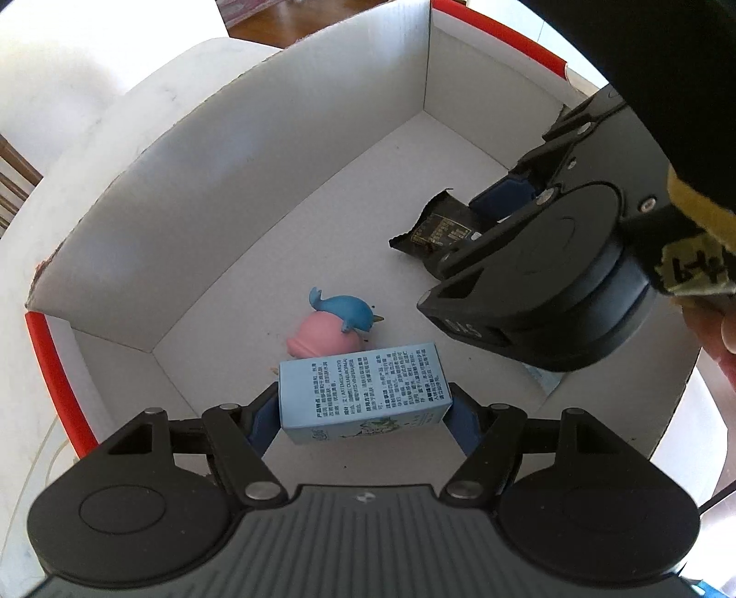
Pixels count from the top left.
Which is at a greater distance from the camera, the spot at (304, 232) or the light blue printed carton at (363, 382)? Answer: I think the spot at (304, 232).
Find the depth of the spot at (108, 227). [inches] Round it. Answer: Approximately 5 in.
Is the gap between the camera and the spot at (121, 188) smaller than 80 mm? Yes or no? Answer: No.
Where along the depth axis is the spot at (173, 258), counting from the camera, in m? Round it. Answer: 0.17 m, roughly.
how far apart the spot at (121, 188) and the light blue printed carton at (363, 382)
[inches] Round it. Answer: Around 5 in, point to point.
